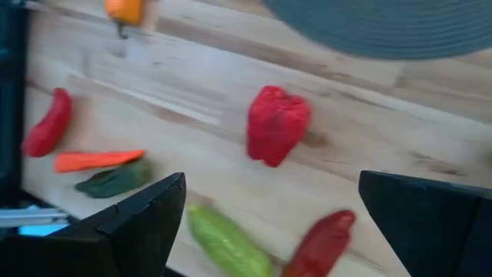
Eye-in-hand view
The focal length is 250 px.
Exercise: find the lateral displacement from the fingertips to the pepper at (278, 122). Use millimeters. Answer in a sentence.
Relative to the jaws, the side-to-side position of the pepper at (278, 122) is 14 mm to the right.
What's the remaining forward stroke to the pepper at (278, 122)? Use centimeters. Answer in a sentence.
The axial distance from the jaws to the pepper at (278, 122) is 11.8 cm.
